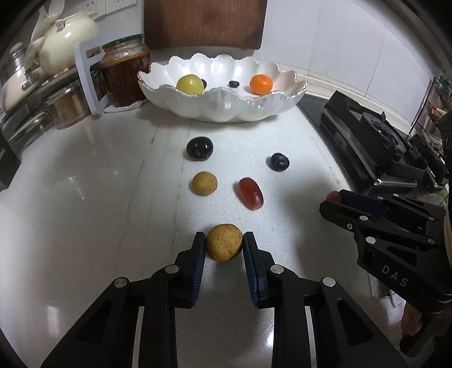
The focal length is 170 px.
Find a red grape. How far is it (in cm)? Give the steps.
Position in the image: (251, 193)
Opposite edges: (243, 178), (258, 208)
Size in pixels = √((258 − 243)² + (208 − 178)²) = 34 px
Real size ≈ 3.0 cm
Depth = focal length × real size ÷ size in pixels = 170 × 3.0 ÷ 34 = 15.0 cm
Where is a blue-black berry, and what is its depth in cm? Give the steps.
Position in the image: (278, 162)
Opposite edges: (270, 157), (287, 168)
Size in pixels = √((287 − 270)² + (168 − 157)²) = 20 px
Real size ≈ 2.2 cm
Depth = focal length × real size ÷ size in pixels = 170 × 2.2 ÷ 20 = 18.7 cm
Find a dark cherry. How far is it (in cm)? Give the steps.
Position in the image: (199, 149)
Opposite edges: (186, 148), (213, 148)
Size in pixels = 213 − 186 = 27 px
Real size ≈ 2.9 cm
Depth = focal length × real size ÷ size in pixels = 170 × 2.9 ÷ 27 = 18.3 cm
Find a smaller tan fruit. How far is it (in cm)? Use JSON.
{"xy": [204, 183], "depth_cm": 15.0}
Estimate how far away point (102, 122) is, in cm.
24.5
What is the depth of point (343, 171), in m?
0.197
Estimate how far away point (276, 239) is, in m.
0.139
